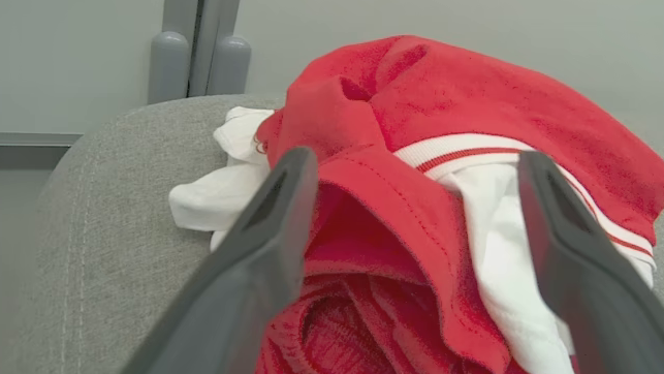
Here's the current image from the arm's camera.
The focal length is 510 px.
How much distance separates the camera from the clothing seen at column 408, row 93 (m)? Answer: 0.201
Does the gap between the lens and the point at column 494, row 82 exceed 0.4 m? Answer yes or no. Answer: no
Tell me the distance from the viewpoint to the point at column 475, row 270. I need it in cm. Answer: 16.2
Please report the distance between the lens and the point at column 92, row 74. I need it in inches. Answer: 23.5
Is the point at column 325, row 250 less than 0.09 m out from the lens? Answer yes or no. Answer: no
